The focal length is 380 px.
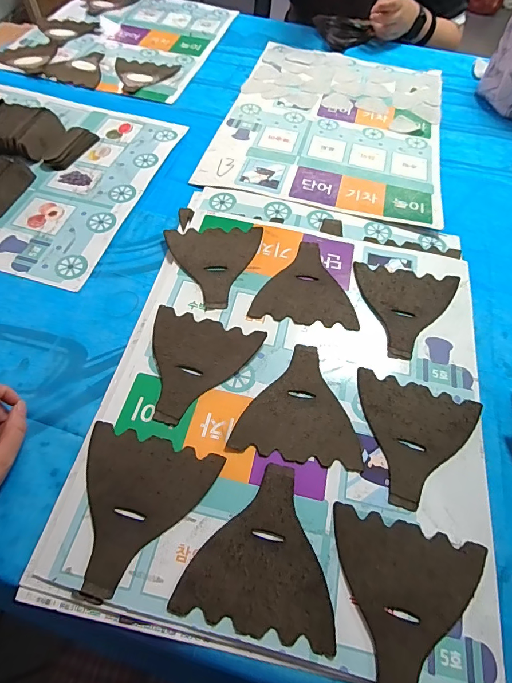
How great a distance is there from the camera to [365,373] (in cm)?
42.9

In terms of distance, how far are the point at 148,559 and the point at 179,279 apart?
31.1 centimetres

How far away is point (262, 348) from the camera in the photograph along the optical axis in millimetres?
442

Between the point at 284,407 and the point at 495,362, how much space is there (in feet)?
0.85

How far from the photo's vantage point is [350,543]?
0.34 meters

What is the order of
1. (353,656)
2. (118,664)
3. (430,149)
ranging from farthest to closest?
(430,149) > (118,664) > (353,656)

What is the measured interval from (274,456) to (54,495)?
0.679 ft

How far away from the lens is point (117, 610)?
0.31 metres

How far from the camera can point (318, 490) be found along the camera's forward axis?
0.36 m

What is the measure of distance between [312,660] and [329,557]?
7.2cm

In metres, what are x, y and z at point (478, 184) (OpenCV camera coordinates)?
(0.359, -0.254, 0.621)

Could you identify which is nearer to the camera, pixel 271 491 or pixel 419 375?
pixel 271 491

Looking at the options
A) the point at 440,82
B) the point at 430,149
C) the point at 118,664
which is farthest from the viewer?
the point at 440,82

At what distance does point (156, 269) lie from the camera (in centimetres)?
50.5

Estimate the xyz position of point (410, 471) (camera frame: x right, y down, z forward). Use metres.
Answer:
(0.152, 0.128, 0.378)

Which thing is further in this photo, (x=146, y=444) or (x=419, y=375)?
(x=419, y=375)

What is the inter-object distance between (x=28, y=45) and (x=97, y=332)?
718 mm

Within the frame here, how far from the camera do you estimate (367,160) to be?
64.2 cm

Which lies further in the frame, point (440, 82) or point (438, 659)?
point (440, 82)

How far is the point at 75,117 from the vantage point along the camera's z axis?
2.178 feet

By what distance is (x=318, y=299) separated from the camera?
47.7 cm

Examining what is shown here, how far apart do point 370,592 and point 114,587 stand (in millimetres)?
211

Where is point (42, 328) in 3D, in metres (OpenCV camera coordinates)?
(-0.249, -0.016, 0.447)
